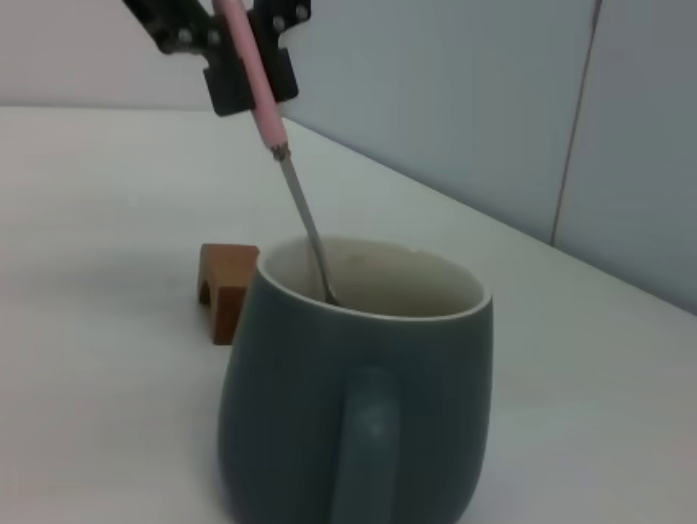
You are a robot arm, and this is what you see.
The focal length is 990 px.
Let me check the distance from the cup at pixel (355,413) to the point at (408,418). 0.025 m
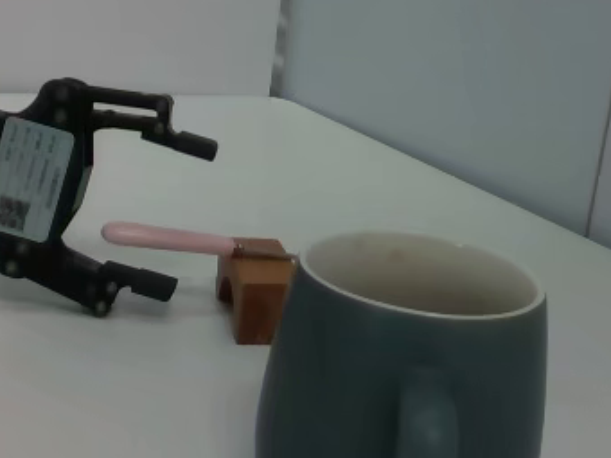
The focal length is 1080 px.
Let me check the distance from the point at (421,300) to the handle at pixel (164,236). 0.165 m
